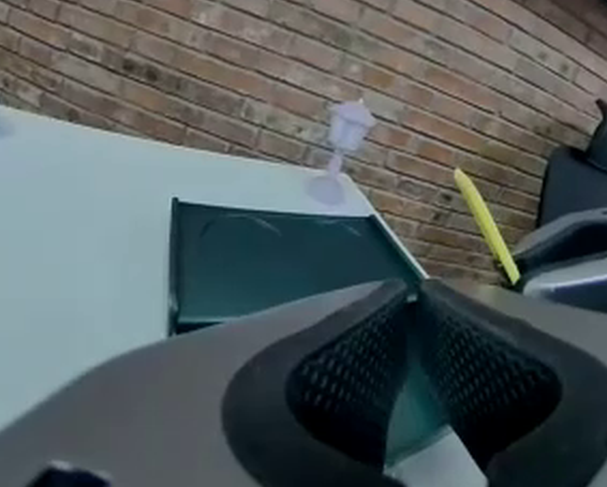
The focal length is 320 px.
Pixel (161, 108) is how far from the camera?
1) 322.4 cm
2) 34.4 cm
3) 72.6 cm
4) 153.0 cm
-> 3)
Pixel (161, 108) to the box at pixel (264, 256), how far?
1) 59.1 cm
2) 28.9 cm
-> 1)
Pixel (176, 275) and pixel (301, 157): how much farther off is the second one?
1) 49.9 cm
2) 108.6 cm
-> 1)
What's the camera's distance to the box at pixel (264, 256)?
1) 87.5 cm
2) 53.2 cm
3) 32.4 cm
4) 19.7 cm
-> 3)
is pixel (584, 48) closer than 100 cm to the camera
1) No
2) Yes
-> 2)
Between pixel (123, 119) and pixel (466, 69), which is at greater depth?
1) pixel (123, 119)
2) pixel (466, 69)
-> 1)
